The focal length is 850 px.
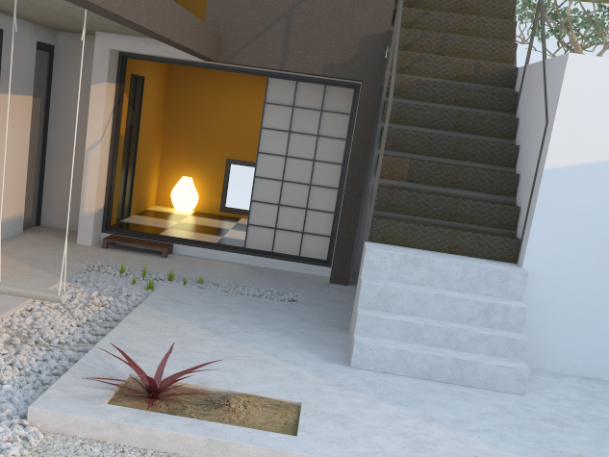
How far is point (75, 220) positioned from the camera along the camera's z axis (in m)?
9.74

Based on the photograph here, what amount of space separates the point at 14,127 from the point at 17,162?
388 mm

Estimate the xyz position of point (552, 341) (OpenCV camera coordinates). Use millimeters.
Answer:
(1826, 837, 6382)

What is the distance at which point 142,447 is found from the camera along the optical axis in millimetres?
4095

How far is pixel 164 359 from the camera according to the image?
186 inches

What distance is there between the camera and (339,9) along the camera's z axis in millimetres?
8239

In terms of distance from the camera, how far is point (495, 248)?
21.3 ft

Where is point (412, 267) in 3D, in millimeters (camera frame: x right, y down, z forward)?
(771, 289, 6196)

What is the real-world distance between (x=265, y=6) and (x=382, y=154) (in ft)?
8.46

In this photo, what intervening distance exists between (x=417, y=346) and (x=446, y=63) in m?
3.06

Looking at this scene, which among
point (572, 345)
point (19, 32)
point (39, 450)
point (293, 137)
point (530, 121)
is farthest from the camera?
point (293, 137)

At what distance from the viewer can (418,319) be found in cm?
593

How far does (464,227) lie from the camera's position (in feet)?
22.0

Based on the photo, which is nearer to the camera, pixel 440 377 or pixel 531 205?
pixel 440 377

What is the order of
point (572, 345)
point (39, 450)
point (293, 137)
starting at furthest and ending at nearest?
1. point (293, 137)
2. point (572, 345)
3. point (39, 450)

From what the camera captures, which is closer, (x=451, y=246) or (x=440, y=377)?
(x=440, y=377)

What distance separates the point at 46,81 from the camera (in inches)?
372

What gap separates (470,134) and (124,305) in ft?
10.6

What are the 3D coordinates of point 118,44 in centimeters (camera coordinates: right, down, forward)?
(-188, -185, 867)

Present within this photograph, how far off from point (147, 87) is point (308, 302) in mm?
4363

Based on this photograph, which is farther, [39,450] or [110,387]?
[110,387]

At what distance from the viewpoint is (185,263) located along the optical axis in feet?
28.9

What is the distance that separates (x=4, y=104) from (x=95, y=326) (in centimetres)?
326
